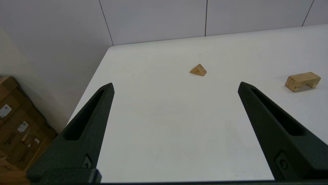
[request] What distance is the small triangular block at (x=198, y=70) from the camera at in metres?
[reply] That's 0.491 m.
[request] What distance is the surface at (x=208, y=135) from the camera at in metres?
[reply] That's 0.337 m.
[request] What distance is the arched block at (x=302, y=80) from the camera at in metres?
[reply] That's 0.386 m.
[request] What distance is the surface at (x=237, y=123) from the camera at in metres?
[reply] That's 0.353 m.
[request] What distance is the surface at (x=123, y=110) from the camera at in metres?
[reply] That's 0.411 m.
[request] What distance is the surface at (x=124, y=46) from the camera at in metres?
[reply] That's 0.699 m.
[request] Where along the depth axis is the surface at (x=320, y=117), counting from the camera in metres?
[reply] Around 0.344 m.
[request] Check whether the distance from the camera to the surface at (x=122, y=77) is below 0.2 m.
[reply] No
